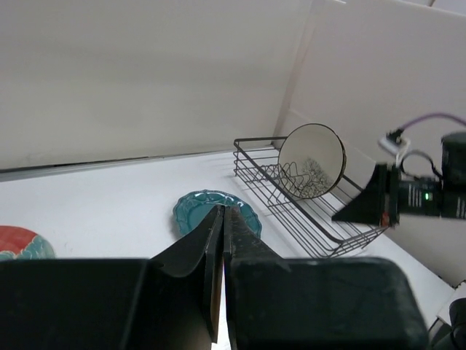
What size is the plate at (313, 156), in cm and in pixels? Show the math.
Actual size ~ 20.5 cm
Opposite edges: (307, 124), (317, 196)
Apparent size = sqrt((317 - 307)**2 + (196 - 124)**2) = 73 px
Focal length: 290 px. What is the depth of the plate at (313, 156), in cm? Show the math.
Distance = focal length * actual size / apparent size = 290 * 20.5 / 73 = 81.4 cm
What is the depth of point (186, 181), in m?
0.762
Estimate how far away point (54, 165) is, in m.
0.678
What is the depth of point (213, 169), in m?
0.851
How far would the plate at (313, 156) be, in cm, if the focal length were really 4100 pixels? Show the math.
Distance = focal length * actual size / apparent size = 4100 * 20.5 / 73 = 1151.4 cm
